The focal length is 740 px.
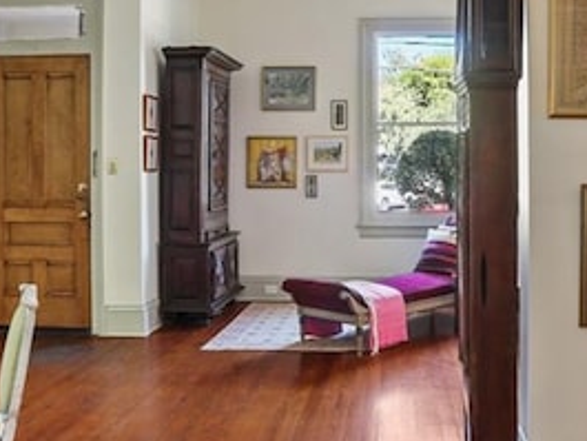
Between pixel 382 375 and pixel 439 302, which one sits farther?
pixel 439 302

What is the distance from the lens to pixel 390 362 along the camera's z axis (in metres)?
4.99

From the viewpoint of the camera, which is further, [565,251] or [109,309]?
[109,309]

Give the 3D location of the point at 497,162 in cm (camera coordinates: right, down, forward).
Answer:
(77, -22, 272)

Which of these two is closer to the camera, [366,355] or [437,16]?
[366,355]

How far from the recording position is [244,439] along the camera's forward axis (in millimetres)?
3615

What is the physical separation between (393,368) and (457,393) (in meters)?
0.63

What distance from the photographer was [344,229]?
714 centimetres

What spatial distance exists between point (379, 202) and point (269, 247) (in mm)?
1155

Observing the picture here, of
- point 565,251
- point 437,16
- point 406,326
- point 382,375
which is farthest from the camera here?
point 437,16

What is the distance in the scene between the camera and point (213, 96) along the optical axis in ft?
21.3

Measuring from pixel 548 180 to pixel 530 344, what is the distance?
2.04 ft

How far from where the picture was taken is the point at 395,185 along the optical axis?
279 inches

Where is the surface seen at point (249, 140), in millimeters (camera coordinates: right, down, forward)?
(-408, -776, 7216)

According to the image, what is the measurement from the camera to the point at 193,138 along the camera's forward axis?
20.3ft

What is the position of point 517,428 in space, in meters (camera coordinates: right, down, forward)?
(0.86, 0.80, 2.81)

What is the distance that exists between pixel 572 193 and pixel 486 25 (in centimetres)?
70

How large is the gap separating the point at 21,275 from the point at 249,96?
8.55ft

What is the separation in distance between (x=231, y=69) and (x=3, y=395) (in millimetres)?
4859

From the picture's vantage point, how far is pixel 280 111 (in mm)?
7161

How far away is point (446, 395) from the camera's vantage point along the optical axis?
4.22 metres

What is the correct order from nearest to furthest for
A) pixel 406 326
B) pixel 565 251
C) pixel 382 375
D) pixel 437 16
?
pixel 565 251 → pixel 382 375 → pixel 406 326 → pixel 437 16

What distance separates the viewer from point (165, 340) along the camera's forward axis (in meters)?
5.74
